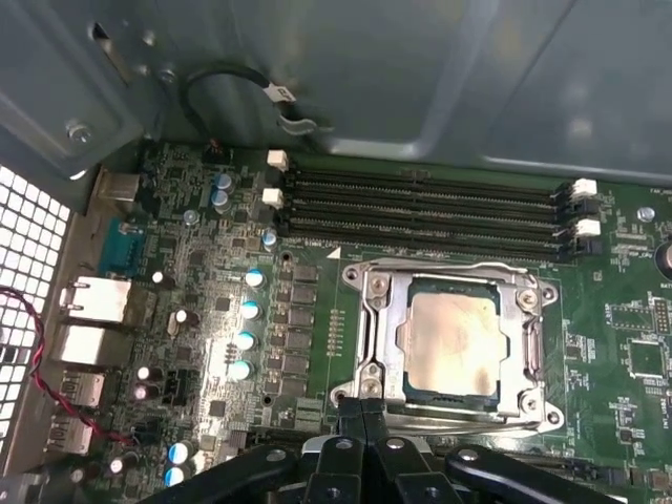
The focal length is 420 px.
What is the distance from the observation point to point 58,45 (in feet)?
0.393

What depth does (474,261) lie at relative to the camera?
20.1cm

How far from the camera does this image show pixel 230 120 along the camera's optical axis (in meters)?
0.197

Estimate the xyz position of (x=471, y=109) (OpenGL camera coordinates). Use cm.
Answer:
(5.9, 6.2, -17.5)

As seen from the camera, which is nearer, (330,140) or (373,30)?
(373,30)

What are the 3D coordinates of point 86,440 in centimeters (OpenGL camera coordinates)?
(-9.8, -7.3, -16.4)

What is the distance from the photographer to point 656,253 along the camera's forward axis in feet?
0.669

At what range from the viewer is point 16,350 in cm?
14.5

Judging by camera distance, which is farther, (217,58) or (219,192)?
(219,192)

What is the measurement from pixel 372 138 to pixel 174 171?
10.2 centimetres

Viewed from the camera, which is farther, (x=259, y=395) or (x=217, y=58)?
(x=259, y=395)

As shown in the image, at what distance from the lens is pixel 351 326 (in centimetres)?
19.2

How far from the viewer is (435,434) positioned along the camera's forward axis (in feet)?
0.583

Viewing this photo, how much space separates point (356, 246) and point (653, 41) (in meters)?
0.133

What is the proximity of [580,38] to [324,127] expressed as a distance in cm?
10.9

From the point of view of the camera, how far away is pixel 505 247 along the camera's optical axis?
0.201 metres

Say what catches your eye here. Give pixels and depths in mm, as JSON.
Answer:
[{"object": "green board", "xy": [620, 316], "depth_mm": 195}, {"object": "cpu cover", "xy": [530, 340], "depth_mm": 186}]

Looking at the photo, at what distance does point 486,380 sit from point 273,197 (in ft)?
0.406
